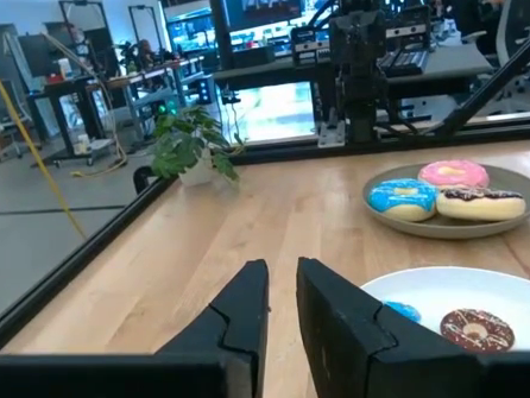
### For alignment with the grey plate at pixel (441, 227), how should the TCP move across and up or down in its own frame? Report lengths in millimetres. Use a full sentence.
The gripper should go 195 mm to the right and 105 mm down.

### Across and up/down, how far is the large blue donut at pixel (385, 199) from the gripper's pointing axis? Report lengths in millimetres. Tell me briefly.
Move 161 mm to the right and 99 mm down.

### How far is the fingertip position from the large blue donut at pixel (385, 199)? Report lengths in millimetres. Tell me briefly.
I estimate 387 mm.

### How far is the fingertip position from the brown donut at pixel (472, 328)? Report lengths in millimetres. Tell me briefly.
I estimate 235 mm.

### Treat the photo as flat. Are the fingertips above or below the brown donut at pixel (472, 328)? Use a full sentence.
The fingertips appear above the brown donut at pixel (472, 328) in the photo.

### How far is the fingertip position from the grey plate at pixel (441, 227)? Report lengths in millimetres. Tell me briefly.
I estimate 348 mm.

